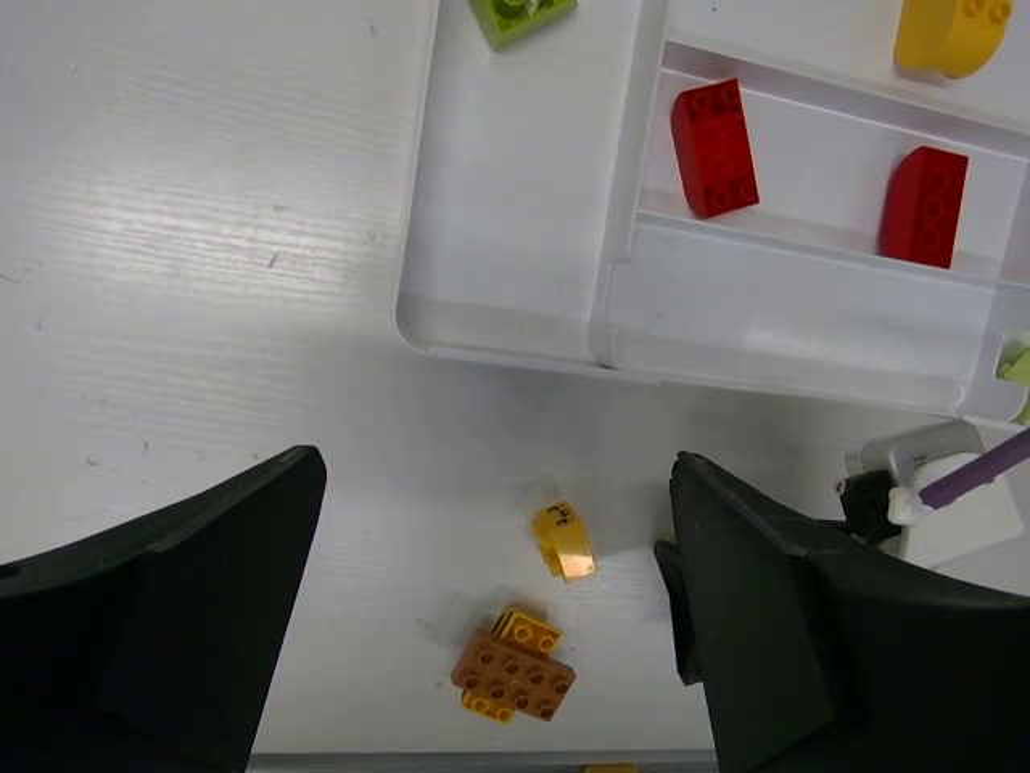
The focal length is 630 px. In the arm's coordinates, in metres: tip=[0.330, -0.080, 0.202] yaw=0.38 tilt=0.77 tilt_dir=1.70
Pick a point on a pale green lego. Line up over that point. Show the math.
Pale green lego: pixel (523, 23)
Going straight down, the gripper lands at: (422, 374)
Gap right in the picture ~ 0.047 m
Gap up in the picture ~ 0.166 m
Picture right, in the arm's axes = (cos(yaw), sin(yaw)) = (cos(0.38), sin(0.38)) = (0.929, 0.371)
Picture up, in the arm's axes = (-sin(yaw), cos(yaw)) = (-0.371, 0.929)
Move = gap right * picture right + gap up * picture up = 0.047 * (0.929, 0.371) + 0.166 * (-0.371, 0.929) = (-0.018, 0.172) m
Goal = tip + move = (0.330, -0.080) + (-0.018, 0.172) = (0.312, 0.092) m
Length of the move = sqrt((-0.018)**2 + 0.172**2) = 0.173 m
Already lined up (within 0.02 m)? 0.173 >= 0.02, so no
